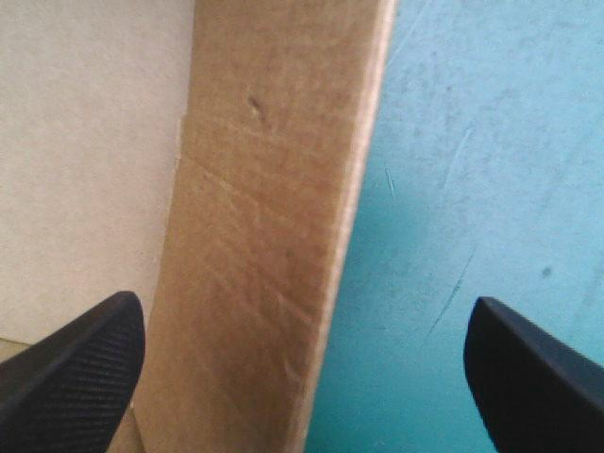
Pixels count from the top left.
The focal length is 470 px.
Which has the larger depth value, pixel (568, 52) or the wall at (275, 189)?
pixel (568, 52)

What's the distance to pixel (157, 243) from the camera position? In cm, please. Number only.
20.0

is pixel (554, 417) further away than 20 centimeters from cam
Answer yes or no.
no

Depth of pixel (250, 241) from the viewer? In cm, please. Number only.
11.6

